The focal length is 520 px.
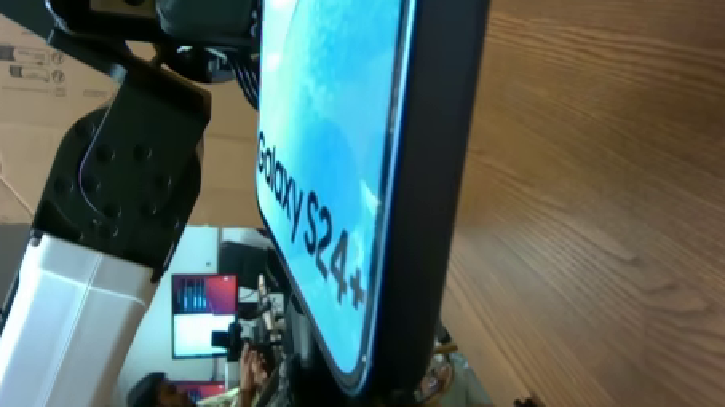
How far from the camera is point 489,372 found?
62.4 centimetres

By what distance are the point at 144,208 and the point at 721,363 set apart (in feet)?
1.221

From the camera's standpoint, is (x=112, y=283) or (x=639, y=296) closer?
(x=112, y=283)

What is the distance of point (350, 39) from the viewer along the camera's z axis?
0.060 m

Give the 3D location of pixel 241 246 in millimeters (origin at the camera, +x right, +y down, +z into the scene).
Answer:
(-1194, 424, 5054)

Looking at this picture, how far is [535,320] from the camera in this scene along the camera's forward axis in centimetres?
54.4

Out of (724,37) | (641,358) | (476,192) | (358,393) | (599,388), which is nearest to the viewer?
(358,393)

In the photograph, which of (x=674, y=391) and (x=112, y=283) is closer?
(x=112, y=283)

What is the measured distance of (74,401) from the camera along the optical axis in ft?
0.780

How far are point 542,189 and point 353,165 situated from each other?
51.9 centimetres

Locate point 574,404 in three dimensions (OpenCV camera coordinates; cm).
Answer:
(19.4, 18.5, 48.5)

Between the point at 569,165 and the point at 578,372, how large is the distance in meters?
0.193

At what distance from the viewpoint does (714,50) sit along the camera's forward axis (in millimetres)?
368

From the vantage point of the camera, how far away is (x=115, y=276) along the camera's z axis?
0.738ft

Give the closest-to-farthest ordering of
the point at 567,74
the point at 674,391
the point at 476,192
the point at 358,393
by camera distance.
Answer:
the point at 358,393
the point at 674,391
the point at 567,74
the point at 476,192

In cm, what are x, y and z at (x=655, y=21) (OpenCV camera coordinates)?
(22.9, -14.3, 41.6)

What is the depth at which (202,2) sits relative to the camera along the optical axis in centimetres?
11.4

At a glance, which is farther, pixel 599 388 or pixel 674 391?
pixel 599 388

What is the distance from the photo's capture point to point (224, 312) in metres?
5.040

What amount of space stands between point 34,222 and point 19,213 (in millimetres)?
635

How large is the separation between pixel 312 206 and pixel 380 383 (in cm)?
2.8

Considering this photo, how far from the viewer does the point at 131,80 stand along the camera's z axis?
20.6cm

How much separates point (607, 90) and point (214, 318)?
16.451ft
